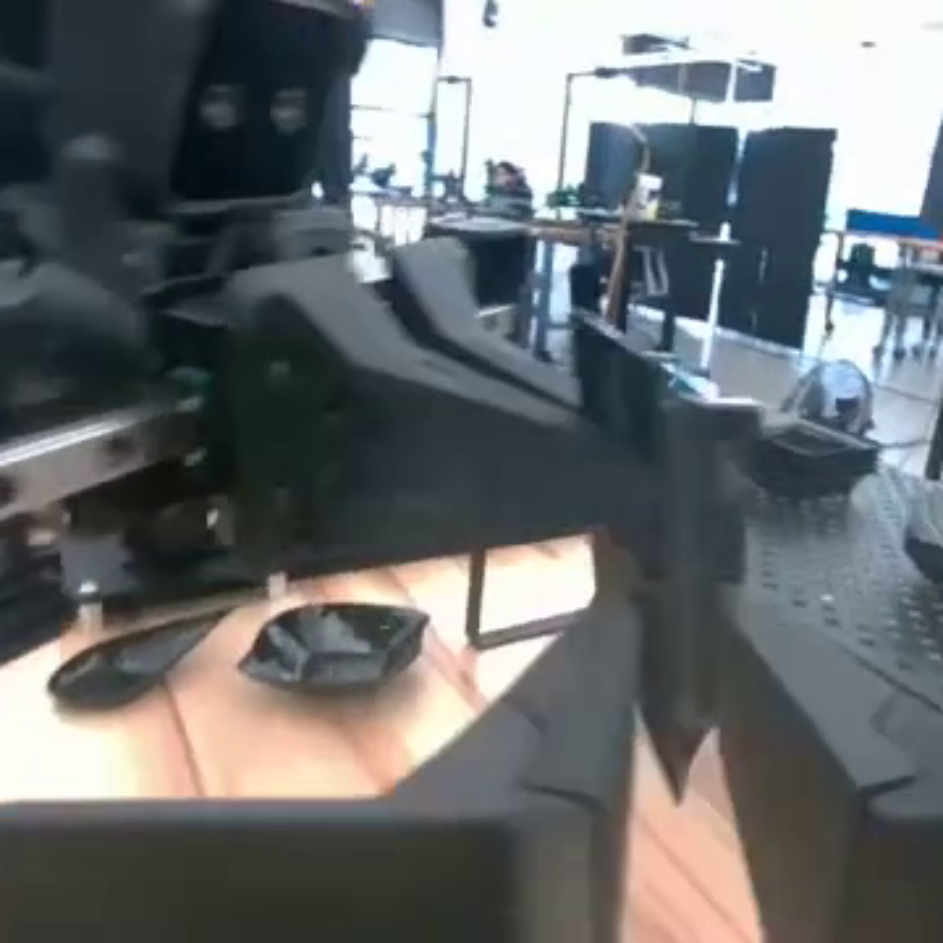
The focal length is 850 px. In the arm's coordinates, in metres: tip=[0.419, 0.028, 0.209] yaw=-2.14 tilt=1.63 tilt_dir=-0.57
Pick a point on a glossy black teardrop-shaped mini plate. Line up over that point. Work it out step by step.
Glossy black teardrop-shaped mini plate: at (339, 645)
Spot straight below the gripper: (666, 714)
Gap right in the image ≈ -0.131 m
Gap up in the image ≈ 0.315 m
Image right, in the arm's axes = (cos(yaw), sin(yaw)) = (cos(-2.14), sin(-2.14)) = (-0.539, -0.842)
Image up, in the arm's axes = (-sin(yaw), cos(yaw)) = (0.842, -0.539)
Move = gap right × image right + gap up × image up = -0.131 × (-0.539, -0.842) + 0.315 × (0.842, -0.539) = (0.336, -0.059) m
Target = tip + move = (0.419, 0.028) + (0.336, -0.059) = (0.755, -0.031) m
Length of the move = √(0.336² + (-0.059)²) = 0.341 m
Lined up before the move (within 0.02 m)? 0.341 ≥ 0.02, so no
